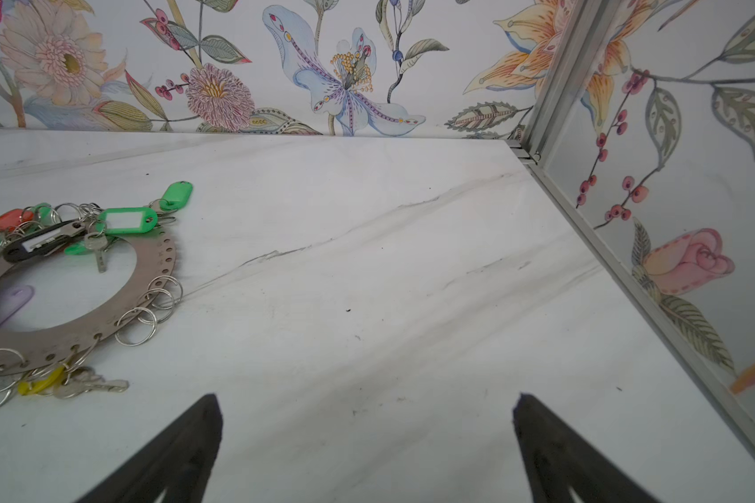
- How far forward is the green tag located at (129, 220), measured from the fingertips along where the gripper points? [centimetres]
- 17.8 centimetres
- Horizontal alignment with the green tag located at (129, 220) requires moving which way, left or right?
- left
